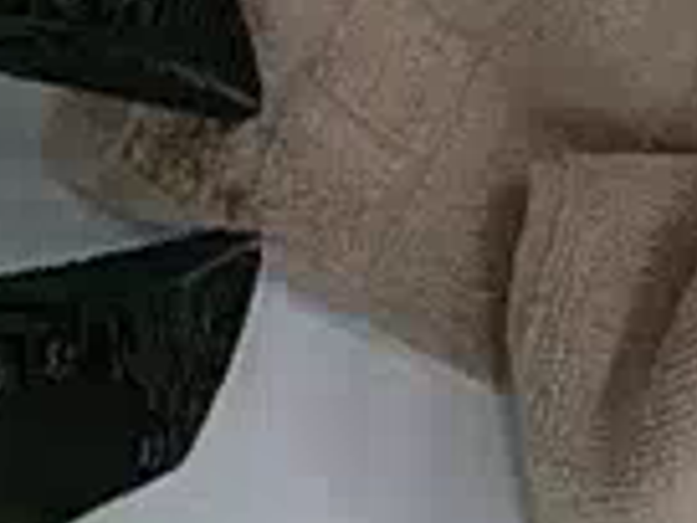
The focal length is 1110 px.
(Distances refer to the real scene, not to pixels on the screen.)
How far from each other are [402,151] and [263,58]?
33mm

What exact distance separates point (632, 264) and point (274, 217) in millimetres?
79

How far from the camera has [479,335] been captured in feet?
0.788

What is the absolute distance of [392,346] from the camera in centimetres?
23.6

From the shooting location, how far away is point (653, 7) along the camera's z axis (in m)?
0.236

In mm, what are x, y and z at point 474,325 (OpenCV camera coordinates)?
(27, 14, 239)

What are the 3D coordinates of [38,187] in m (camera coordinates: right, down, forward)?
(-0.050, -0.013, 0.206)

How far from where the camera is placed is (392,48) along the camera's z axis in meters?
0.222

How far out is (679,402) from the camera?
240 millimetres

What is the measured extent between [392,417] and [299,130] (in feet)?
0.207

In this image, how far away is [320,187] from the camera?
0.728 feet

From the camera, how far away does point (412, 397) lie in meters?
0.239

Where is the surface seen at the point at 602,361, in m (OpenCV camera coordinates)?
(0.056, 0.022, 0.242)

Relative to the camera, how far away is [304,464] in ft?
0.761

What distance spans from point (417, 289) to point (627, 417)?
0.184 feet

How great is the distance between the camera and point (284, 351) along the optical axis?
0.743 feet
